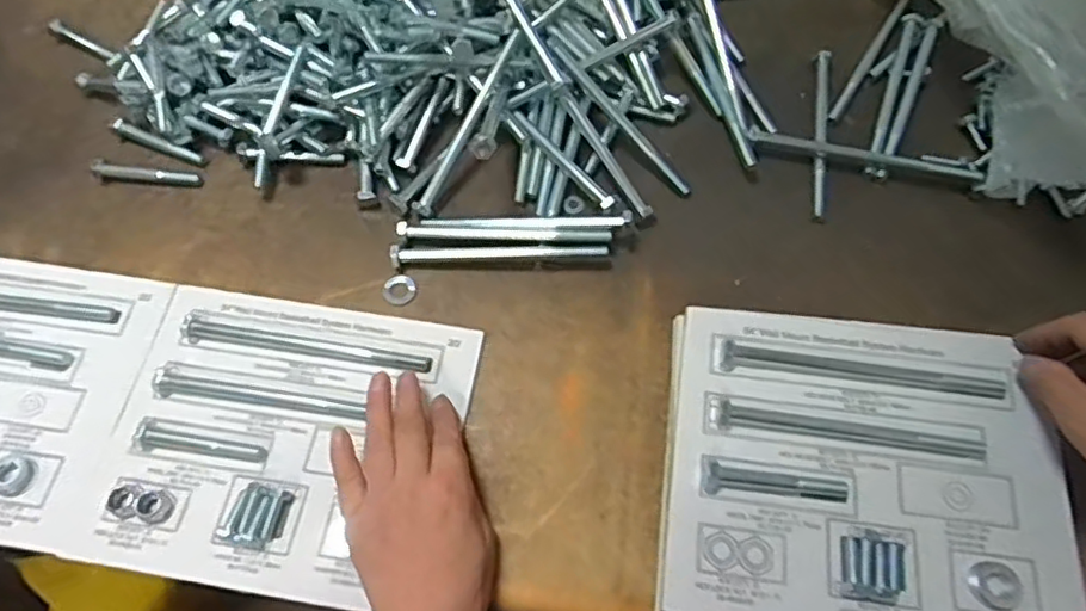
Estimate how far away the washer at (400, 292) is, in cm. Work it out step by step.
Edges: (381, 290), (418, 290)
Physical size ≈ 2.6 cm
Size in the image = 418 - 381 = 37 px
Focal length ≈ 710 px
Distance = focal length · physical size / size in the image = 710 · 2.6 / 37 = 49.9 cm
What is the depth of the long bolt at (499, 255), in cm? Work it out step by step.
Edges: (389, 257), (608, 255)
Physical size ≈ 15.8 cm
Size in the image = √((608 - 389)² + (257 - 255)²) = 219 px
Distance = focal length · physical size / size in the image = 710 · 15.8 / 219 = 51.2 cm
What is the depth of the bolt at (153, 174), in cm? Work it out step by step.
Edges: (89, 168), (203, 184)
Physical size ≈ 8.9 cm
Size in the image = √((203 - 89)² + (184 - 168)²) = 115 px
Distance = focal length · physical size / size in the image = 710 · 8.9 / 115 = 54.9 cm
